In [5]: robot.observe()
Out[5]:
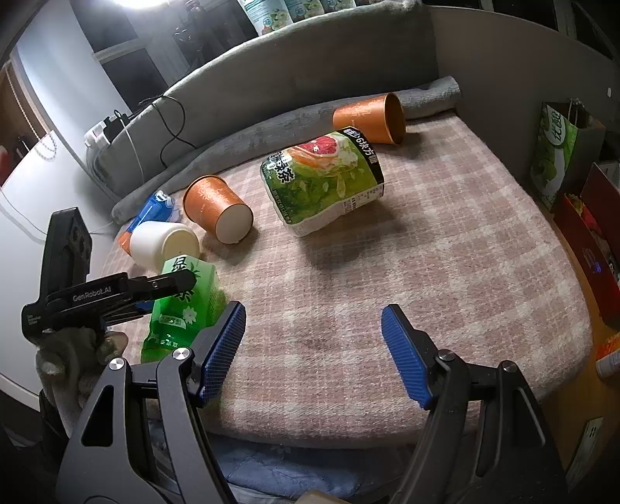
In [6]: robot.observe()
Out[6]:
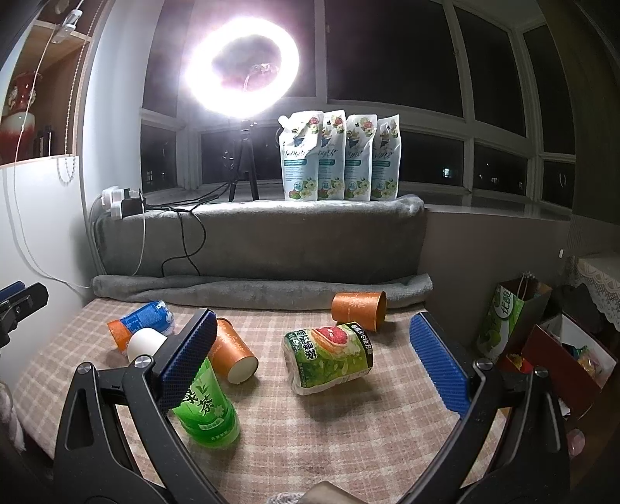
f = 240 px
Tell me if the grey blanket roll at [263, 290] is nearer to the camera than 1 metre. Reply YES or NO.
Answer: YES.
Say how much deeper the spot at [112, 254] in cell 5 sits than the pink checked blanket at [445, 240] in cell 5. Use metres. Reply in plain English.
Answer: The spot at [112, 254] in cell 5 is farther from the camera than the pink checked blanket at [445, 240] in cell 5 by 0.252 metres.
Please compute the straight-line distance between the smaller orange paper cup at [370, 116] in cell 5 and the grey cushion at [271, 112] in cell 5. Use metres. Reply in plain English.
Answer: From the smaller orange paper cup at [370, 116] in cell 5 to the grey cushion at [271, 112] in cell 5 it is 0.202 metres.
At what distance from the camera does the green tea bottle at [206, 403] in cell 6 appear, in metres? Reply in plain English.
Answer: The scene depth at the green tea bottle at [206, 403] in cell 6 is 0.165 metres.
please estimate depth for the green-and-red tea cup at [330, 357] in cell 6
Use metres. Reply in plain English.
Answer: The depth of the green-and-red tea cup at [330, 357] in cell 6 is 0.245 metres.
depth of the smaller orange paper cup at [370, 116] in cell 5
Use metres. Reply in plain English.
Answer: The smaller orange paper cup at [370, 116] in cell 5 has a depth from the camera of 0.252 metres.
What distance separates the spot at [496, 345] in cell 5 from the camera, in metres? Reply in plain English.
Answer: The estimated depth of the spot at [496, 345] in cell 5 from the camera is 0.120 metres.
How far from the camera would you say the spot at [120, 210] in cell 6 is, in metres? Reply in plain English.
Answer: Measured from the camera, the spot at [120, 210] in cell 6 is 0.433 metres away.
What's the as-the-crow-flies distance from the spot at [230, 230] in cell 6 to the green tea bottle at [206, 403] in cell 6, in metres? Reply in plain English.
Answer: Measured in 3D, the distance from the spot at [230, 230] in cell 6 to the green tea bottle at [206, 403] in cell 6 is 0.345 metres.
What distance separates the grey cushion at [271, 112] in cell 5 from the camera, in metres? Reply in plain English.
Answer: The image puts the grey cushion at [271, 112] in cell 5 at a depth of 0.370 metres.
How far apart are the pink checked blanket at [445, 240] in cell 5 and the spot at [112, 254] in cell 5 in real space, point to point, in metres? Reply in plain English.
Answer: distance from the pink checked blanket at [445, 240] in cell 5 to the spot at [112, 254] in cell 5 is roughly 0.656 metres
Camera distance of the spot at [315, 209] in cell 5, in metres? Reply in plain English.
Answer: The spot at [315, 209] in cell 5 lies at roughly 0.196 metres from the camera.
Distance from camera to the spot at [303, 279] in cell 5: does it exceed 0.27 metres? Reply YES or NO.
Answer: NO.
